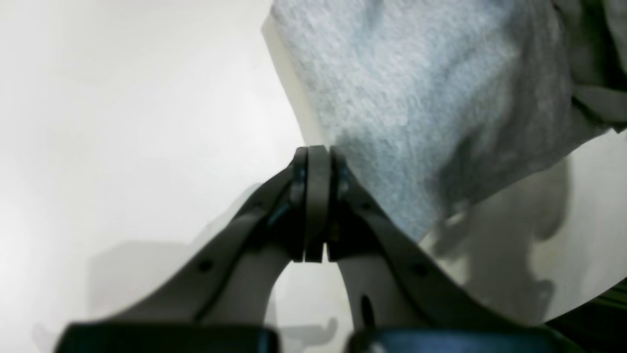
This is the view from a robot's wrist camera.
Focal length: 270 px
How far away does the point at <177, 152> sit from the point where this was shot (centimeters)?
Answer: 17.2
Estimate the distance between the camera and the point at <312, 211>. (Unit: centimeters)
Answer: 9.7
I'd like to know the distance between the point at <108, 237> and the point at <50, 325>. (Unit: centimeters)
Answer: 5.6
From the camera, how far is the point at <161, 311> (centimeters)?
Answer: 5.1
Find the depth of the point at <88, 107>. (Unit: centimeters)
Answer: 15.7
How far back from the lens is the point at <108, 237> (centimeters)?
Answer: 15.7
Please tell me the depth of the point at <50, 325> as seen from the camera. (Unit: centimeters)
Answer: 14.6
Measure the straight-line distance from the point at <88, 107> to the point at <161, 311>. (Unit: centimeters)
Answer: 16.4
